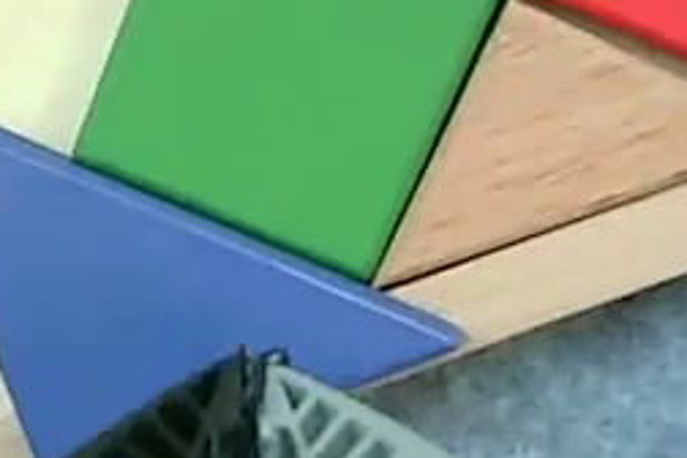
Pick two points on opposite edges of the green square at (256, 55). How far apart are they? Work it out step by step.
True size ≈ 3.5 cm
Edge pixels: (131, 2), (437, 133)
Size in pixels = sqrt((437 - 131)^2 + (133 - 2)^2) = 333 px
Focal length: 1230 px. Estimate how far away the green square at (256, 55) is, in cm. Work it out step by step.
Depth = focal length * true size / size in pixels = 1230 * 3.5 / 333 = 12.9 cm
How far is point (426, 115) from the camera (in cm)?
13.1
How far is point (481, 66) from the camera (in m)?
0.131
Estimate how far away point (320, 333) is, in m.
0.136
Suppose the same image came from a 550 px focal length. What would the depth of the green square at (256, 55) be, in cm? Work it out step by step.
Depth = focal length * true size / size in pixels = 550 * 3.5 / 333 = 5.8 cm
